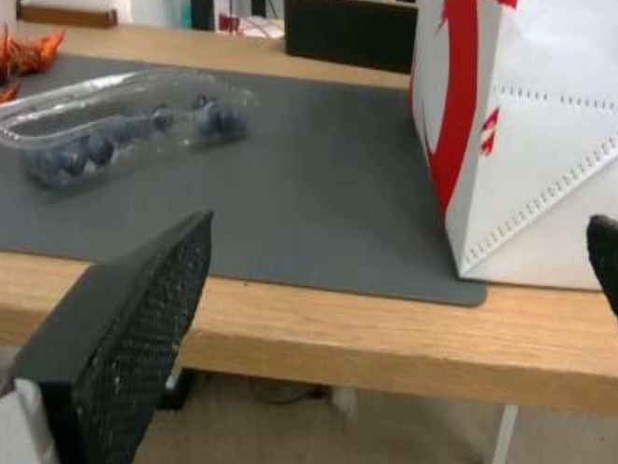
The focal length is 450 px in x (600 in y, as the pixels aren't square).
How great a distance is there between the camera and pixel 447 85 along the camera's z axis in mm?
309

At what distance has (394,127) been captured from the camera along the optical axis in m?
0.508

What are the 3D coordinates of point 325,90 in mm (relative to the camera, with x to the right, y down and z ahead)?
(22, -142, 604)

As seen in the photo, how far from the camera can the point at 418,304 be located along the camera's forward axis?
0.887ft

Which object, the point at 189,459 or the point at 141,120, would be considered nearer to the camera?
the point at 141,120

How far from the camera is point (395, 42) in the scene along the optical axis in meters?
0.688

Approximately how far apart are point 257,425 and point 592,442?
2.956 feet

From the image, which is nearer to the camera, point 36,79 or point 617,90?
point 617,90

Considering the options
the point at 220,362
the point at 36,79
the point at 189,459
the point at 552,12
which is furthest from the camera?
the point at 189,459

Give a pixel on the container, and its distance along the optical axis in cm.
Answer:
[111, 125], 41.0 cm

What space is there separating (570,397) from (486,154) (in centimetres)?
10.9

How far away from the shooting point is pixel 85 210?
354 mm

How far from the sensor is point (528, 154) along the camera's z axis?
0.815 feet

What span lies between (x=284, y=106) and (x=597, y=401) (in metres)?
0.413

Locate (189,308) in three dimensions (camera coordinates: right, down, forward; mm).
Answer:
(-28, 14, 111)

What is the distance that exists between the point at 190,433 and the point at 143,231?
952 mm

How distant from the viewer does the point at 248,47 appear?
30.76 inches

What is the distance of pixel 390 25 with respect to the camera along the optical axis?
68.2 cm
